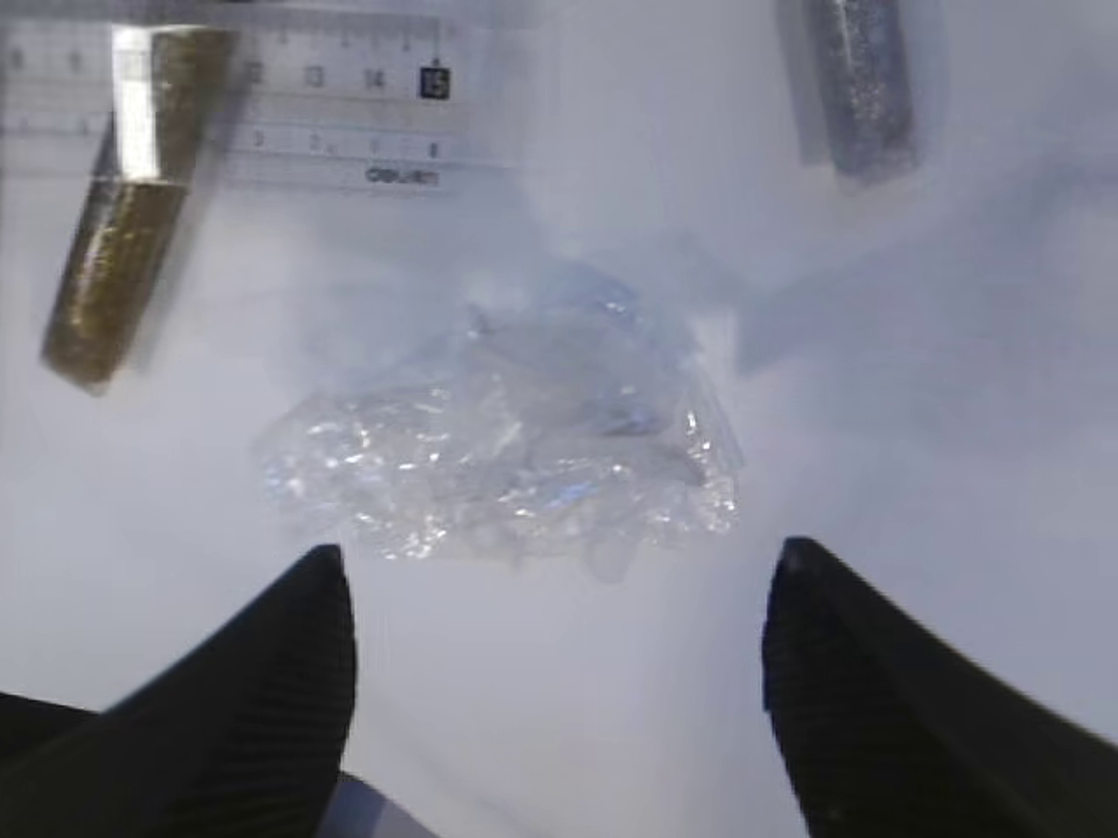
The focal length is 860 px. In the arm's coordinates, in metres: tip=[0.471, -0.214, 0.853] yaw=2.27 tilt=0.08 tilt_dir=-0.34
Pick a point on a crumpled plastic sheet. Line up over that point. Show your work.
Crumpled plastic sheet: at (507, 446)
Going straight down, the gripper lands at: (569, 378)
Offset right in the image ≈ -0.013 m
Offset up in the image ≈ -0.015 m
Image right, in the arm's axes = (cos(yaw), sin(yaw)) = (cos(2.27), sin(2.27)) = (-0.644, 0.765)
Image up, in the arm's axes = (-sin(yaw), cos(yaw)) = (-0.765, -0.644)
Move = offset right × image right + offset up × image up = -0.013 × (-0.644, 0.765) + (-0.015) × (-0.765, -0.644) = (0.020, 0.000) m
New position = tip + move = (0.471, -0.214) + (0.020, 0.000) = (0.491, -0.214) m
Distance to move = √(0.020² + 0.000²) = 0.02000 m
Lined up already (within 0.02 m)? 0.02000 ≥ 0.02, so no
